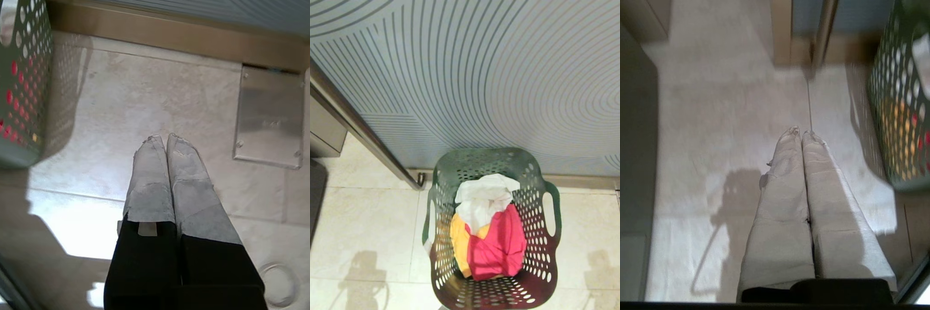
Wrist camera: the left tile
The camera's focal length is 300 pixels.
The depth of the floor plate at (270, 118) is 697 millimeters.
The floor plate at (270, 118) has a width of 159 millimeters.
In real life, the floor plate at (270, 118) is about 231 millimeters long.
